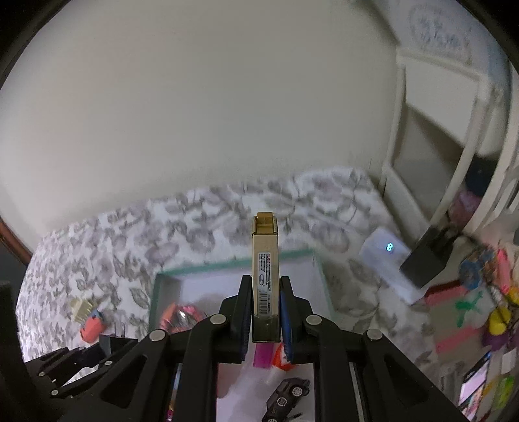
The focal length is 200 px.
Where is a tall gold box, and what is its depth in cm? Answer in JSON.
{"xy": [265, 276], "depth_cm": 11.0}
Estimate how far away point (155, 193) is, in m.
0.424
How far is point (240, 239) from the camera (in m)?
0.310
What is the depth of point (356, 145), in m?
0.365
